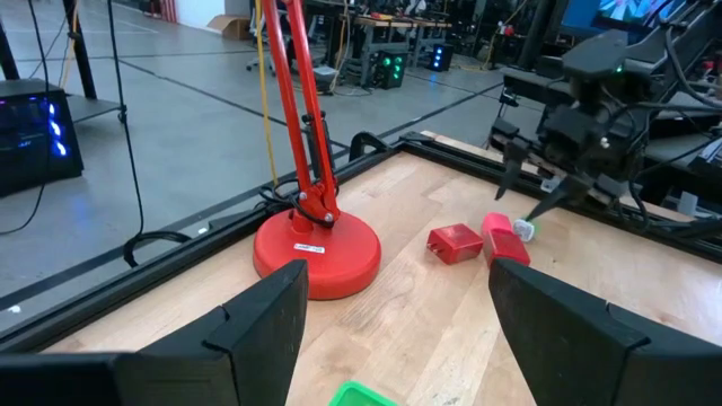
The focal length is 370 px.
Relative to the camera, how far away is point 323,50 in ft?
16.16

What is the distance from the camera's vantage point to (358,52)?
16.233 ft

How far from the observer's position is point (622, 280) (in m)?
0.48

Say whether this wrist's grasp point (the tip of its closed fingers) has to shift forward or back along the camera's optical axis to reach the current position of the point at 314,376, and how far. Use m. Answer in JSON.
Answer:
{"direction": "forward", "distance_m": 0.186}

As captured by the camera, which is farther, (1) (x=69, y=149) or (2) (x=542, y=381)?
(1) (x=69, y=149)

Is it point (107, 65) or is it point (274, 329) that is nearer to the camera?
point (274, 329)

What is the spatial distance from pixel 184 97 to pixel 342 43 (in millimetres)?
2150

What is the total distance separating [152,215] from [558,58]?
185.7 cm

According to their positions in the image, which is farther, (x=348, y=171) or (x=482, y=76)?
(x=482, y=76)

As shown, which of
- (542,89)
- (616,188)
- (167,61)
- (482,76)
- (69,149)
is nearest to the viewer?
(616,188)

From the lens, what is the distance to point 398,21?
4905 millimetres

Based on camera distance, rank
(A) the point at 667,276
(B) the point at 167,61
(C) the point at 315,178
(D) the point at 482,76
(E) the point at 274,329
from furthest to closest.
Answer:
(D) the point at 482,76
(B) the point at 167,61
(A) the point at 667,276
(C) the point at 315,178
(E) the point at 274,329

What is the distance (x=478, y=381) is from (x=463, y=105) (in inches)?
187.69

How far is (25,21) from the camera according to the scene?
12.305ft

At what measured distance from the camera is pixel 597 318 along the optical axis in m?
0.07

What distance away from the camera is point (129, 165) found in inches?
86.60

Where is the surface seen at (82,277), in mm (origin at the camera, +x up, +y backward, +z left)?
(-277, -1406, 1094)

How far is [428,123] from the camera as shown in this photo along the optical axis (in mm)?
3826

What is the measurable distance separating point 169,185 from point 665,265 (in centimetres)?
222.2

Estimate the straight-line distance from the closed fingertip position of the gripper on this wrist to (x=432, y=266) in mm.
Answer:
349

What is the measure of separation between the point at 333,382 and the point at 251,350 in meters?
0.25

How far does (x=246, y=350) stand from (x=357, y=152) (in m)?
0.67

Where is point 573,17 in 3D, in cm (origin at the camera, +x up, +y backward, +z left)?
(48.0, -91.5, -53.1)

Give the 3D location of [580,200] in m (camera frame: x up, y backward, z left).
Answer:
(0.008, -0.464, -0.277)

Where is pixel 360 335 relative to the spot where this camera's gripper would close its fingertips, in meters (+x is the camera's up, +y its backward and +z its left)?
(-0.101, -0.230, 0.013)

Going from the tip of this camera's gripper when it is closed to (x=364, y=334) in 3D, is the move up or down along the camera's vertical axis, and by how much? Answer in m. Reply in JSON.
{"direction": "down", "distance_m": 0.100}

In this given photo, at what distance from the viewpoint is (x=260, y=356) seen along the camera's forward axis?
0.231ft
